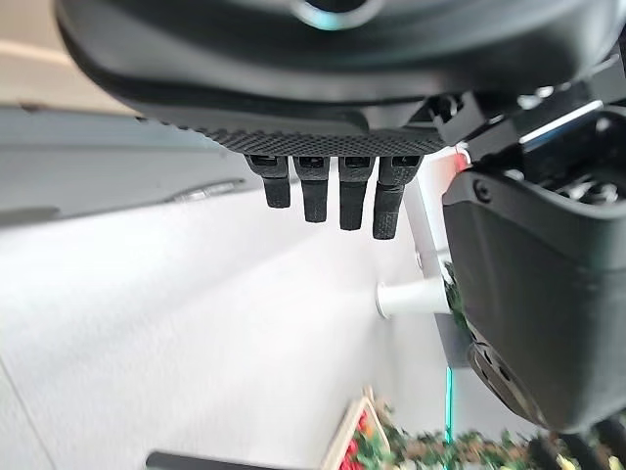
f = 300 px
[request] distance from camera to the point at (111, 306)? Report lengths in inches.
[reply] ~24.5 inches
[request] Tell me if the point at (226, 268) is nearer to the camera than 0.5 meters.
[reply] No
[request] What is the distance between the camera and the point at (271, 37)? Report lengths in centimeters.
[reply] ~4.4 centimeters
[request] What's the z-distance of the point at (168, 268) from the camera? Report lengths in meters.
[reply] ~0.749 meters
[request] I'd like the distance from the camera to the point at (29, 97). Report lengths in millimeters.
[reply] ~190 millimeters
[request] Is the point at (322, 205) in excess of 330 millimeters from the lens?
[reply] No
